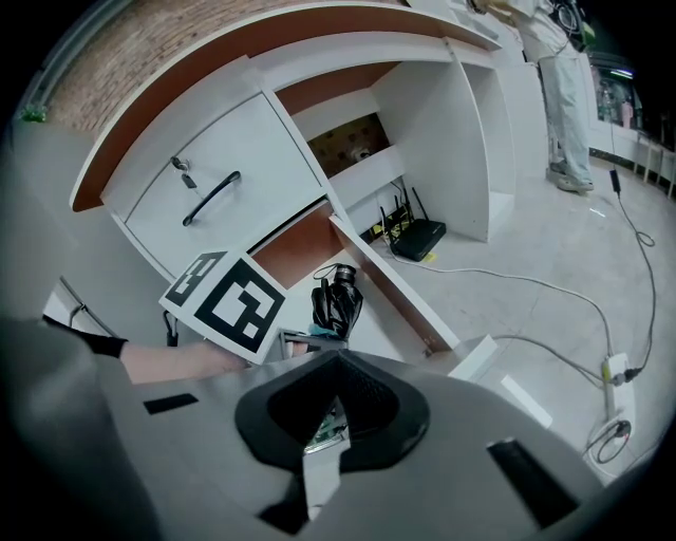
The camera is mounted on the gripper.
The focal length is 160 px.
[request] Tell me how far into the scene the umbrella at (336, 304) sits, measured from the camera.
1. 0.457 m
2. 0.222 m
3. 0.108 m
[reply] 2. 0.222 m
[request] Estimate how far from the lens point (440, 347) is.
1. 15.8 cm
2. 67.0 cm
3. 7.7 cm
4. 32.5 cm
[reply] 1. 15.8 cm
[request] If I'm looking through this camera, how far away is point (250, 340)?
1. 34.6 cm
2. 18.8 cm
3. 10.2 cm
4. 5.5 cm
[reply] 3. 10.2 cm
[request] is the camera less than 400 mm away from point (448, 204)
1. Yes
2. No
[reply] 2. No
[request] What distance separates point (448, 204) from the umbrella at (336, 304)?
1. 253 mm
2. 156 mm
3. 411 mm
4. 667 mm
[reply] 4. 667 mm
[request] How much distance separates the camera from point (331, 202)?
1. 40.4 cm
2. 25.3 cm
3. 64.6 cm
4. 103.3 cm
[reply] 2. 25.3 cm
